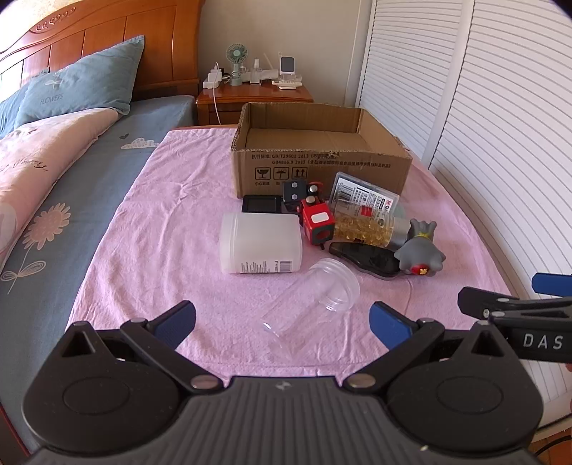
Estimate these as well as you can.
Question: Give the position of the small green fan in the camera frame (x right, y down, z forward), in m.
Answer: (-0.204, -0.849, 0.977)

